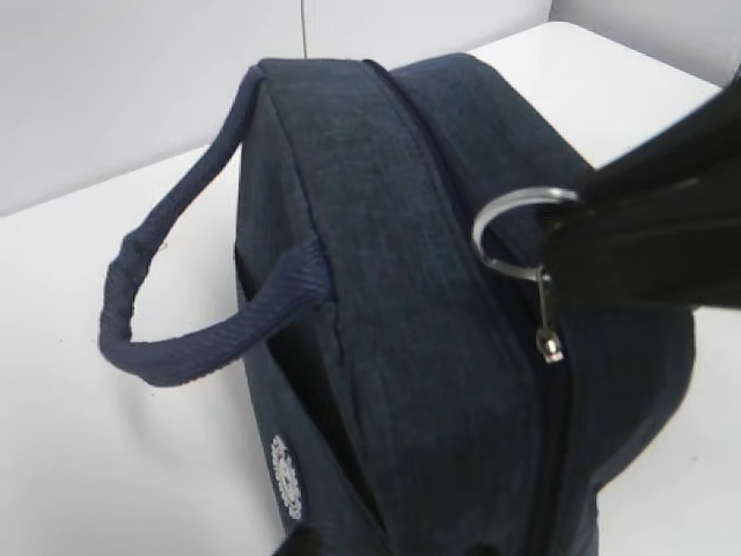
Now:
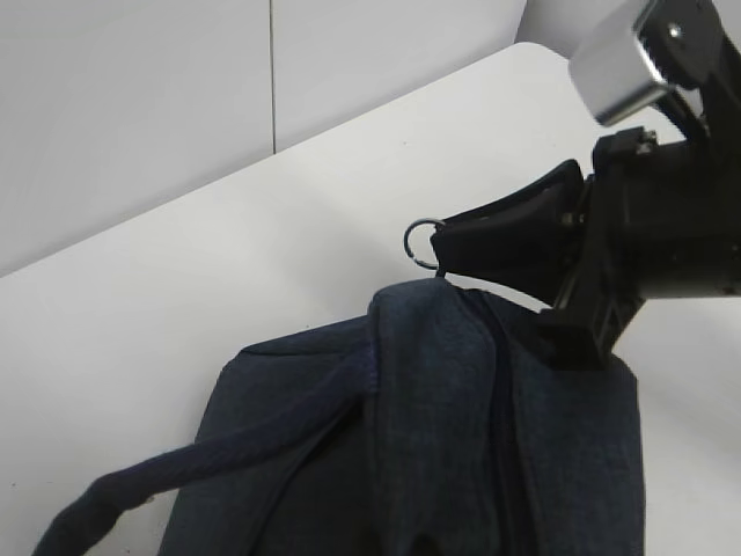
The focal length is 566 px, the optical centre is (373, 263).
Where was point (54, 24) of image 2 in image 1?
out of view
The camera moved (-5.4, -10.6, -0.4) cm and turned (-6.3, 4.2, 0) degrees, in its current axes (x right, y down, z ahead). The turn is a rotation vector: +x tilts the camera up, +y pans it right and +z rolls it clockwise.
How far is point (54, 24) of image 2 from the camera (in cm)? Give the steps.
Same point in image 1: out of view, so can't triangulate
Depth by eye: about 37.6 cm
